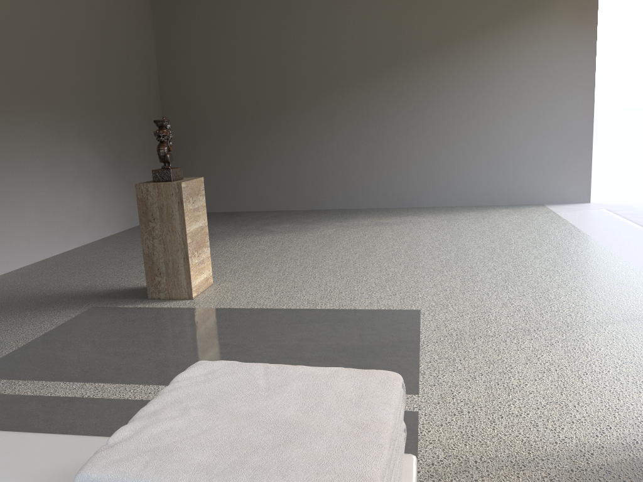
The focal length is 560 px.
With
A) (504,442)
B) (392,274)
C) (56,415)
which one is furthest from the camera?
(392,274)

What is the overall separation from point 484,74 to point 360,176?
5.74ft

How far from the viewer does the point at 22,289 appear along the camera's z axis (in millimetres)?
3730

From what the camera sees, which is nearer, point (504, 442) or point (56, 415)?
point (504, 442)

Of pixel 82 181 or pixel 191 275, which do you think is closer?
pixel 191 275

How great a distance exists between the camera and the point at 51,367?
2419 millimetres

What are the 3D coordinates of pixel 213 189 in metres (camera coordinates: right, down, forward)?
(-1.33, -0.57, 6.86)

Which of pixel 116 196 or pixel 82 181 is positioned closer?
pixel 82 181

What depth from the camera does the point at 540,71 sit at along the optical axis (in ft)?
19.5

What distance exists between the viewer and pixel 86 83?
208 inches

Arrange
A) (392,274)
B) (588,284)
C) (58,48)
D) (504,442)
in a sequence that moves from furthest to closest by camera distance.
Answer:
1. (58,48)
2. (392,274)
3. (588,284)
4. (504,442)

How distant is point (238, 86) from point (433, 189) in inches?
101

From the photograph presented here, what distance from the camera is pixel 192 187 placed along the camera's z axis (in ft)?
10.9

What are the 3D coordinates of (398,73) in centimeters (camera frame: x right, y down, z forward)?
(86, -180, 621)

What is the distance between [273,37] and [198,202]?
11.9ft

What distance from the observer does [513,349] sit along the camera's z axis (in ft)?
7.71

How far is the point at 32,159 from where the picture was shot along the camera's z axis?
454cm

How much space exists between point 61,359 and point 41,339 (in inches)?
13.9

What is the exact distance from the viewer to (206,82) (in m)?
6.61

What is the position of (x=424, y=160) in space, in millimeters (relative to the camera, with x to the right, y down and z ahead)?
(1176, -855, 6339)

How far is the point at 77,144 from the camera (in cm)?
513

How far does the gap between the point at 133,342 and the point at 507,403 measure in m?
1.72

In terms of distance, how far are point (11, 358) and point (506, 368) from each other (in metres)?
2.17
